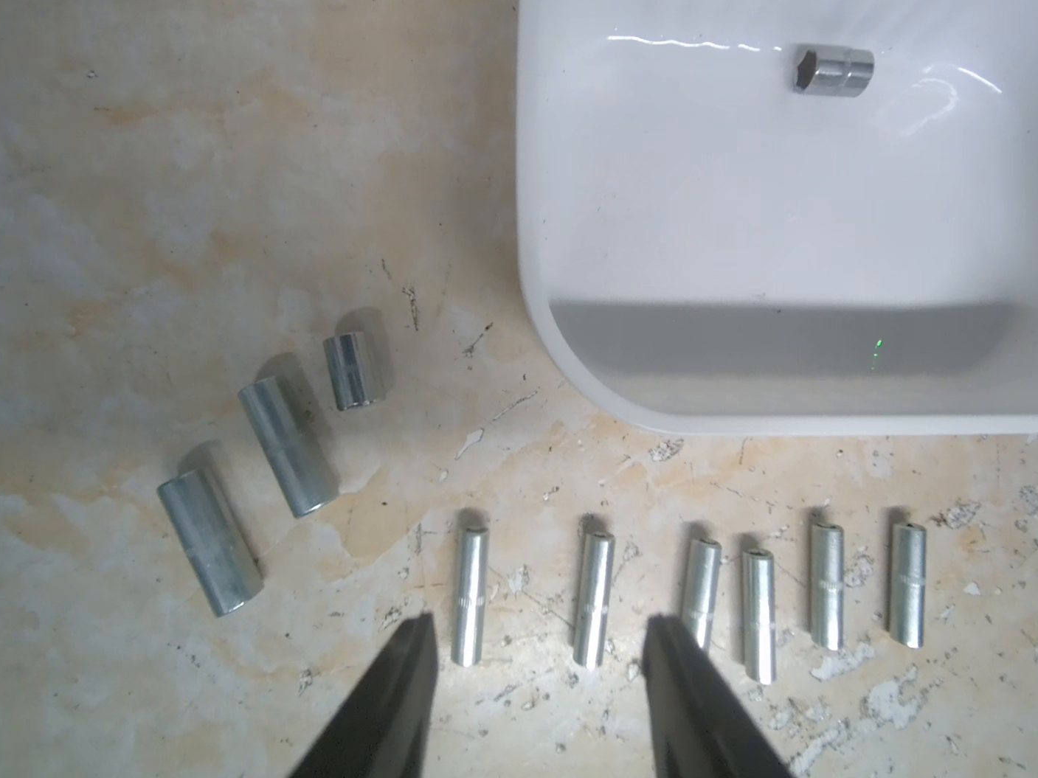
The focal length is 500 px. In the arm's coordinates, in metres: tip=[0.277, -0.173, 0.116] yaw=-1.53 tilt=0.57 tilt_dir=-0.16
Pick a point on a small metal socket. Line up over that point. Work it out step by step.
Small metal socket: at (594, 588)
Spot straight below the gripper: (520, 519)
Offset right in the picture ≈ 0.028 m
Offset up in the picture ≈ -0.023 m
Picture right, in the arm's axes = (cos(yaw), sin(yaw)) = (cos(-1.53), sin(-1.53)) = (0.041, -0.999)
Picture up, in the arm's axes = (-sin(yaw), cos(yaw)) = (0.999, 0.041)
Move = offset right × picture right + offset up × picture up = 0.028 × (0.041, -0.999) + (-0.023) × (0.999, 0.041) = (-0.022, -0.029) m
Target = tip + move = (0.277, -0.173) + (-0.022, -0.029) = (0.255, -0.202) m
Distance to move = √((-0.022)² + (-0.029)²) = 0.036 m
Lined up to begin with (within 0.02 m)? 0.036 ≥ 0.02, so no
